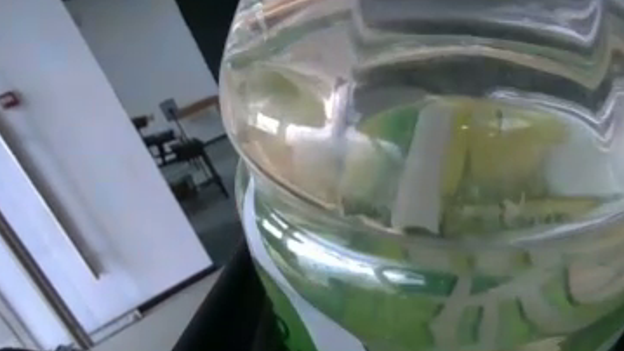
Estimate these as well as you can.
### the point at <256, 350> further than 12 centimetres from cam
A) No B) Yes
A)

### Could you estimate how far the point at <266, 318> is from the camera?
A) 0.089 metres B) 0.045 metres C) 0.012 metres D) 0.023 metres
A)

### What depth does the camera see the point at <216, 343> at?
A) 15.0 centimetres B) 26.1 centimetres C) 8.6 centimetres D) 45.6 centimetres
C)

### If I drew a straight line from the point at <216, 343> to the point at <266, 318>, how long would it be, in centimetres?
0.8 centimetres

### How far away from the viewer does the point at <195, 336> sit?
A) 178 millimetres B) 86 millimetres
B)

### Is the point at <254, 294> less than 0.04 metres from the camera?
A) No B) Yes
A)

